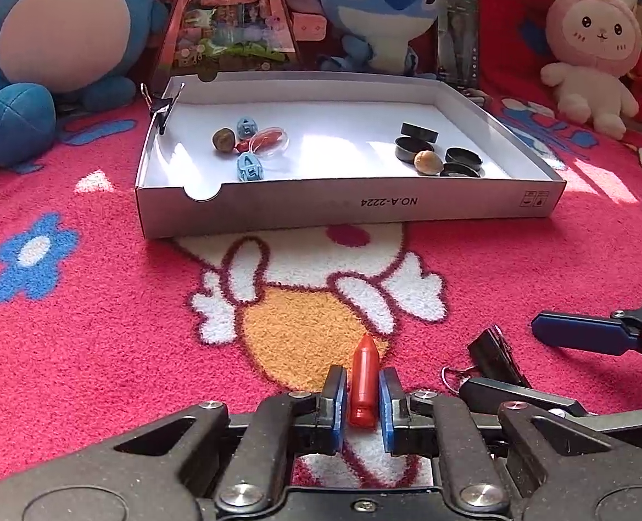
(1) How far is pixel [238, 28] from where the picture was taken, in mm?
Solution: 407 mm
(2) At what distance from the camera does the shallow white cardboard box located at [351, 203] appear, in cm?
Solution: 24 cm
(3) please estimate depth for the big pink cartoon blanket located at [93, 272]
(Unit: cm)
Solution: 21 cm
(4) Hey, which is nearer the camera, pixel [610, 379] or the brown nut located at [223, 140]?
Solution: pixel [610, 379]
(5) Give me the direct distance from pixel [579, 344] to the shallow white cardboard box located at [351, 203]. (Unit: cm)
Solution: 15 cm
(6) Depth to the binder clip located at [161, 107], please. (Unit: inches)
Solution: 12 in
